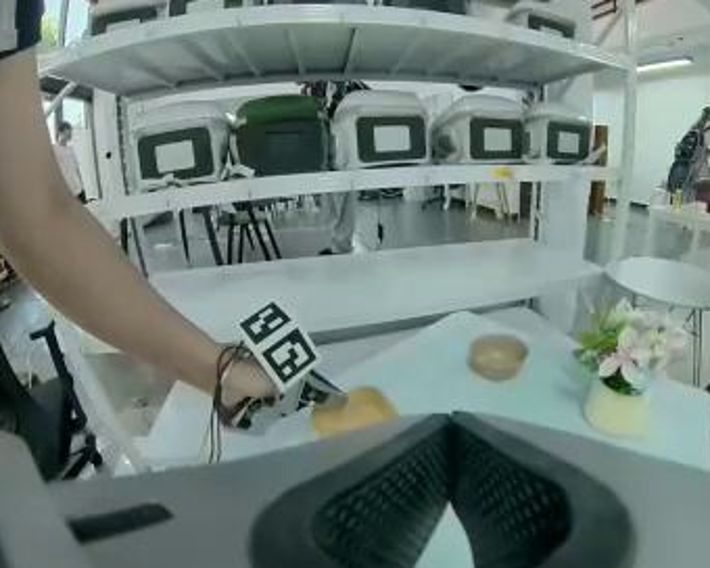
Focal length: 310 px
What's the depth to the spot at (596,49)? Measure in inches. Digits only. 26.1
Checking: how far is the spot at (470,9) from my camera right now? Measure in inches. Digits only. 29.2
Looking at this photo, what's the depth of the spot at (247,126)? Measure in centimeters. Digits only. 88.5
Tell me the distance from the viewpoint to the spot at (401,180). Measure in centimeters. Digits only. 79.4
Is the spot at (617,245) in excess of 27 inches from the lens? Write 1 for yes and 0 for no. 1
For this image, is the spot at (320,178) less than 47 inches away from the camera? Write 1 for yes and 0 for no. 1
